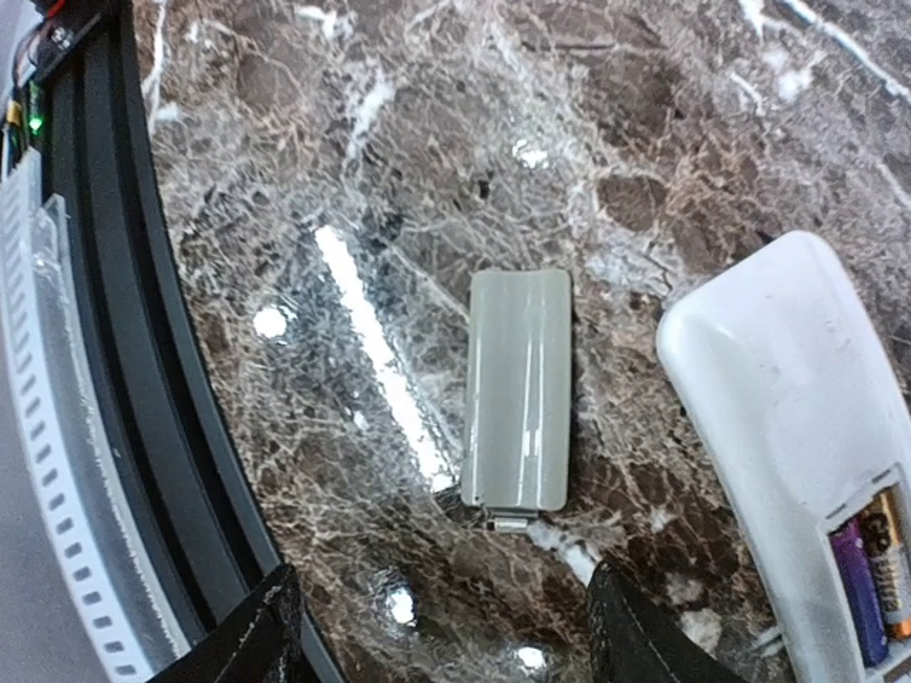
Along the horizontal axis of the image, is the purple battery left or right of the thin grey cover @ (520, 345)?
Right.
Vertically in the image, from the purple battery to the thin grey cover @ (520, 345): up or down?
Up.
